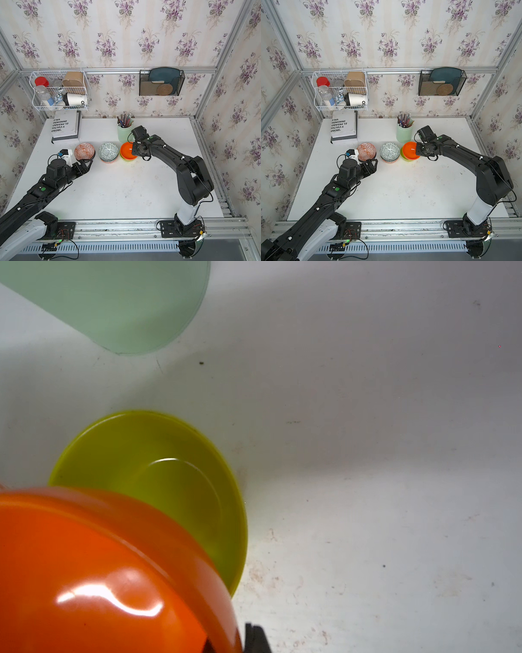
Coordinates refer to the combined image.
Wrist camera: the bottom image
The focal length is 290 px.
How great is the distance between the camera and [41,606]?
99 millimetres

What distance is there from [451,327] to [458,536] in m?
0.109

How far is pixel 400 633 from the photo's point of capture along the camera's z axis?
0.173 meters

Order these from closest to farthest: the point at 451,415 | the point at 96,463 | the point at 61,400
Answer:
the point at 96,463, the point at 451,415, the point at 61,400

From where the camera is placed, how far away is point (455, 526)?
0.173m

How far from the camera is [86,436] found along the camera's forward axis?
0.465 ft

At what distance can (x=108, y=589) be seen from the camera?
112 millimetres

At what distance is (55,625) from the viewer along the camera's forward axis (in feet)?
0.335

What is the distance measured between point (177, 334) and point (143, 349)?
0.082 ft

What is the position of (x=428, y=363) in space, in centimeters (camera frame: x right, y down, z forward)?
(9.3, -4.8, 17.8)

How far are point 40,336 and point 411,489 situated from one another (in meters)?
0.268

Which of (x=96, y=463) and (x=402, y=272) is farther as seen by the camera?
(x=402, y=272)

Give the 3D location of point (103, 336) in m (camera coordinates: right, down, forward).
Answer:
(-0.096, -0.068, 0.169)

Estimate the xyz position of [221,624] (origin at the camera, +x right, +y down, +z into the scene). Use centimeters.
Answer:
(-0.9, 3.6, 6.3)

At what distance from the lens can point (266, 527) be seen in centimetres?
18.2

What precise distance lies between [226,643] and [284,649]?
139 mm

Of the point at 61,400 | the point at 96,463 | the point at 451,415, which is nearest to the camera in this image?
the point at 96,463

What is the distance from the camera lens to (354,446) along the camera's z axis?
0.588ft

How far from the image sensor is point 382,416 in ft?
0.586

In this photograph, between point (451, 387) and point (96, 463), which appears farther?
point (451, 387)

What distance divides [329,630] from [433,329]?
17.4 cm

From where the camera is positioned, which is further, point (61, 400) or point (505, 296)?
point (61, 400)
